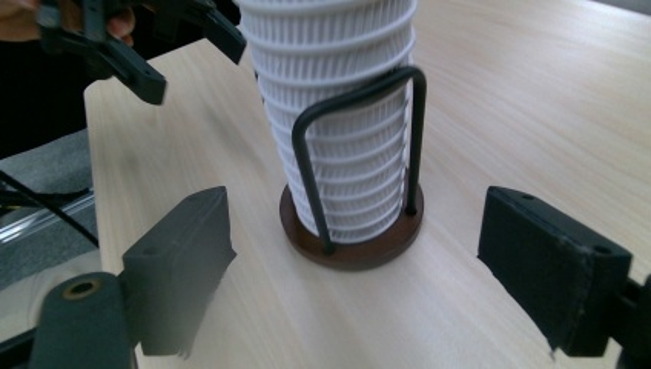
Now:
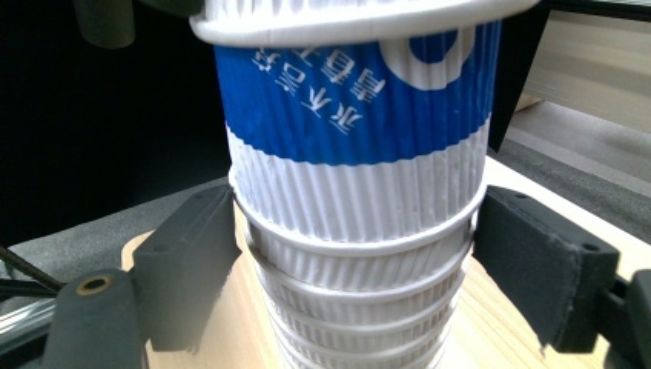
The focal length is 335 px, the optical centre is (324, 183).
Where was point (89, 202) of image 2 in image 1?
[66, 111]
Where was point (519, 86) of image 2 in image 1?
out of view
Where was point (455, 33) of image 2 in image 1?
out of view
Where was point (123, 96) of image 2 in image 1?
out of view
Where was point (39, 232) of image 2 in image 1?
[20, 147]
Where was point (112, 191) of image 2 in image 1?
hidden
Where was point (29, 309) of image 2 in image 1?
[31, 219]
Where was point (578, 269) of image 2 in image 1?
on the gripper
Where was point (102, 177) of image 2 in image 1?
[73, 82]
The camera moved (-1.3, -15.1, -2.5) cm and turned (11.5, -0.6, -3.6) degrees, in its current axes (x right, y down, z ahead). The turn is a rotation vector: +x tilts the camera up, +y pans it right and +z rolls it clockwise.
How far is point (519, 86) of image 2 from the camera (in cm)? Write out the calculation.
In image 1: out of view, so can't triangulate
Depth by eye ~ 128.2 cm
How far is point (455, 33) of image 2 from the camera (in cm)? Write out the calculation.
In image 1: out of view, so can't triangulate
Depth by eye ~ 5.1 cm
